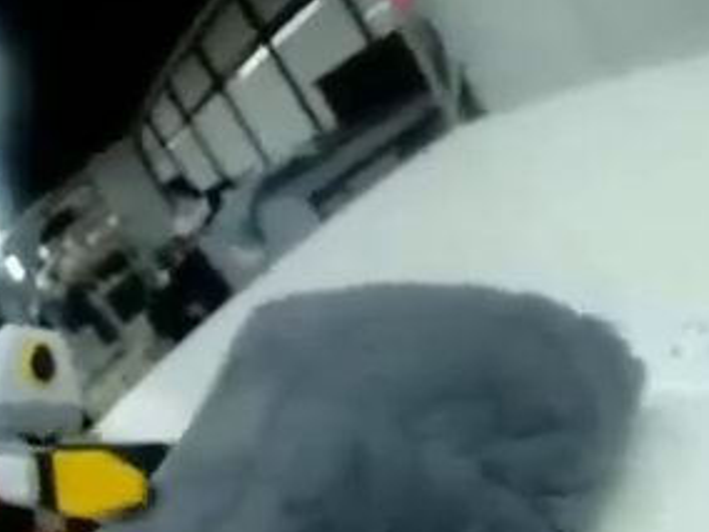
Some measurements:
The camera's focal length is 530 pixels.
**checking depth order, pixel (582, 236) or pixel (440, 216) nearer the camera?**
pixel (582, 236)

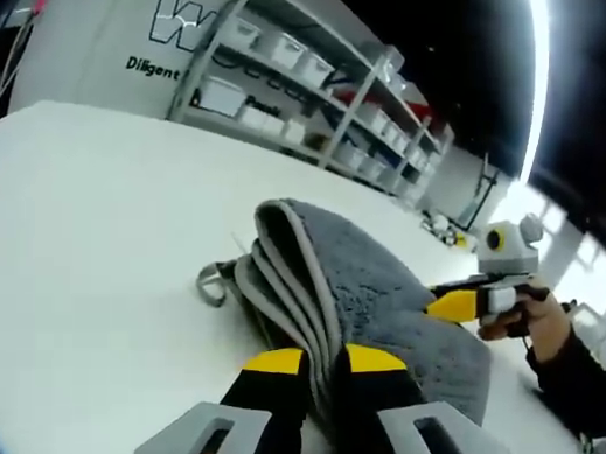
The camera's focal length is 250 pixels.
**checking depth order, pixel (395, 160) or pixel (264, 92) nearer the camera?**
pixel (264, 92)

